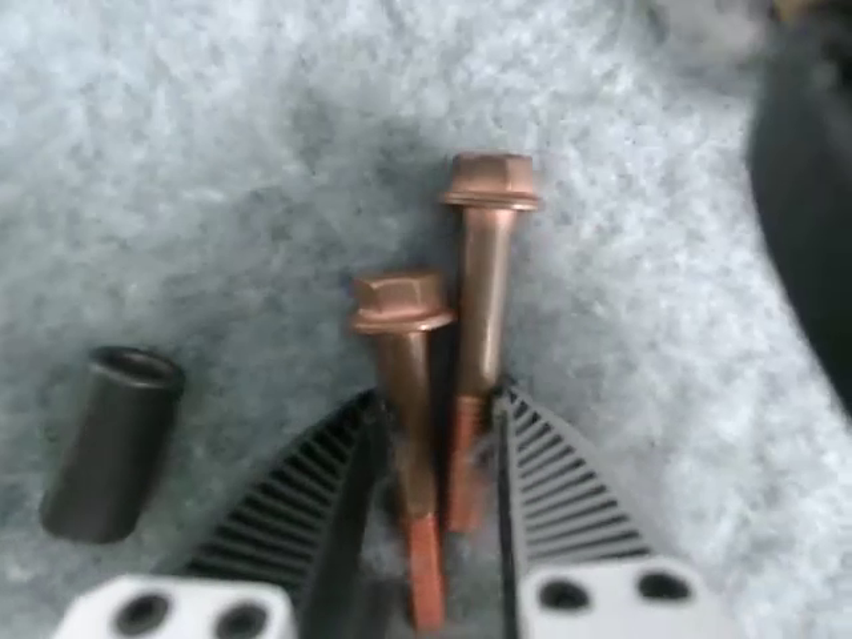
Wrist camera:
depth of the spare sleeve
A. 0.157 metres B. 0.108 metres
Answer: B. 0.108 metres
Does the spare sleeve measure less than 0.03 metres from side to side?
A. Yes B. No
Answer: A. Yes
Sanity check: how long is the spare sleeve really?
A. 0.037 metres B. 0.019 metres C. 0.140 metres D. 0.072 metres
Answer: A. 0.037 metres
